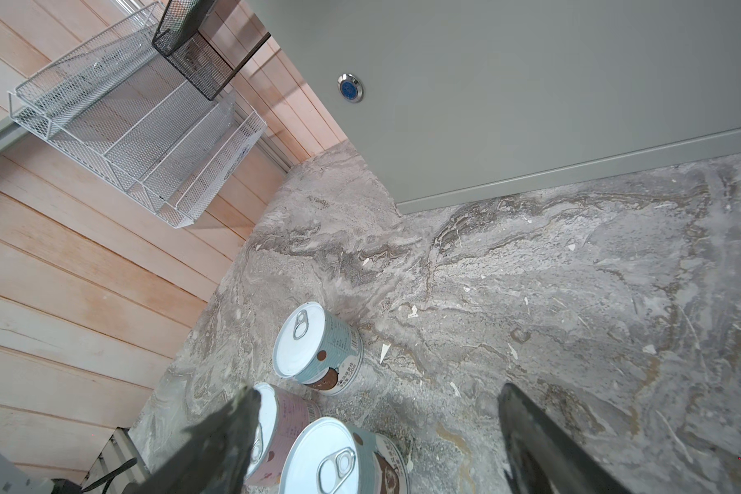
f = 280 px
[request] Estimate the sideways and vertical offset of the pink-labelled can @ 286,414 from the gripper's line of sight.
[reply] 8.0 centimeters to the left, 15.9 centimeters down.
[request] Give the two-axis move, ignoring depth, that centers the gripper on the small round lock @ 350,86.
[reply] 2.1 centimeters to the left, 9.3 centimeters up.
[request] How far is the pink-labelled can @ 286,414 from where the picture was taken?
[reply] Approximately 25.4 centimeters.
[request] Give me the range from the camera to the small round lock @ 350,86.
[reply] Approximately 26.4 centimeters.
